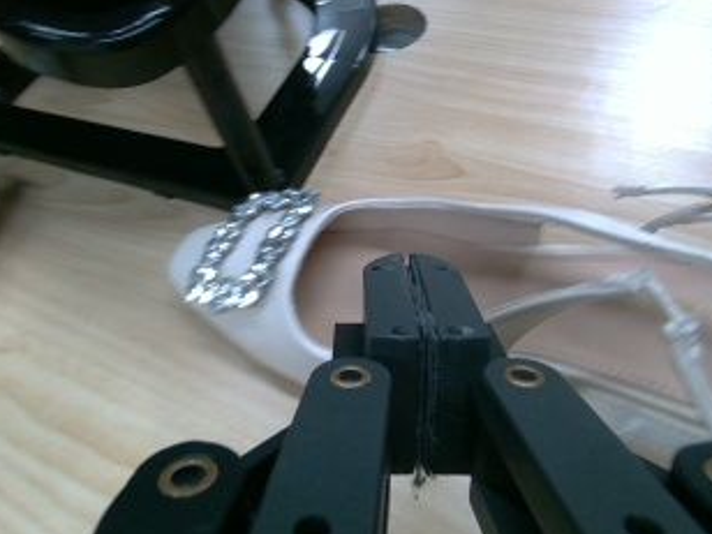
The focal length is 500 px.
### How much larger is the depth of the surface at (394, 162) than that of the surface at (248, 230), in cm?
5.7

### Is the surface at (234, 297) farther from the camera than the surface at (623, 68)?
no

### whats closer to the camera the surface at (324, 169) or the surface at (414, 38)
surface at (324, 169)

